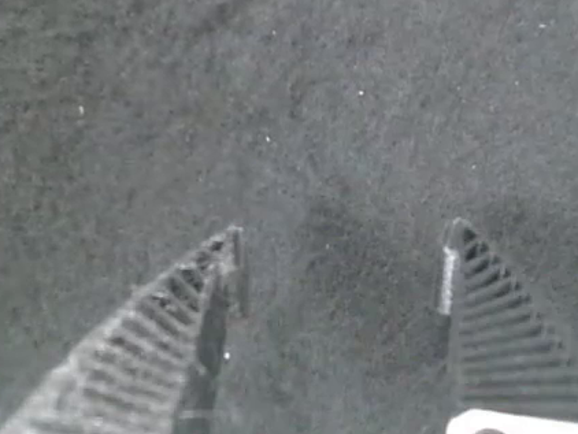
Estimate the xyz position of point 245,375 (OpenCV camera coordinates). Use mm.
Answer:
(-10, 37, 150)

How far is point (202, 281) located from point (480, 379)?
49 mm

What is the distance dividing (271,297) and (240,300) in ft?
0.081

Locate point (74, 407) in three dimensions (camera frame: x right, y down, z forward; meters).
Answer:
(-0.028, 0.025, 0.086)

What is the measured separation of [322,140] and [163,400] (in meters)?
0.075

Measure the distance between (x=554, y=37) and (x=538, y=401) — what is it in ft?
0.292

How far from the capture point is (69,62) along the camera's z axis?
0.145 metres

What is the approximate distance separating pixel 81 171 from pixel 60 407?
0.073m

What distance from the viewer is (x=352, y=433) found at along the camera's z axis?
15.0 cm

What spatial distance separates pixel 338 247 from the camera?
0.146m

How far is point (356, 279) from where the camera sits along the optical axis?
0.146 metres

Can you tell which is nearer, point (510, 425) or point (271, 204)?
point (510, 425)

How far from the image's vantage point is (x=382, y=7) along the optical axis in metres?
0.141

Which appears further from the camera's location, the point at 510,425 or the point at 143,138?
the point at 143,138

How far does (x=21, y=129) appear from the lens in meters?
0.147

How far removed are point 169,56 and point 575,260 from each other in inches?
4.16

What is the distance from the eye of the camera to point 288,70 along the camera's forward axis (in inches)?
5.62

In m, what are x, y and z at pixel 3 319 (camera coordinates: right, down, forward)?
(-0.067, 0.024, 0.151)

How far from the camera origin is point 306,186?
14.5 centimetres

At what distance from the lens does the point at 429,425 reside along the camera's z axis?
0.489 feet

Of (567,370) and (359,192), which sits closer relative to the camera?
(567,370)
